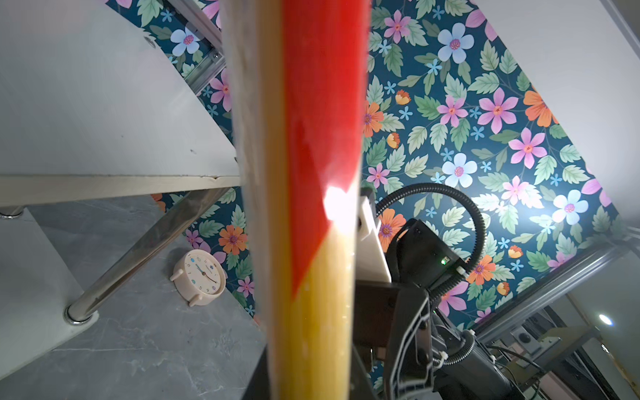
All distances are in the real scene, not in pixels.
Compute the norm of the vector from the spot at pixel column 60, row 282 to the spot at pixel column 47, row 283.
0.6 in.

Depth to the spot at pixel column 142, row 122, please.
5.9 in.

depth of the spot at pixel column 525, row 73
24.6 in.

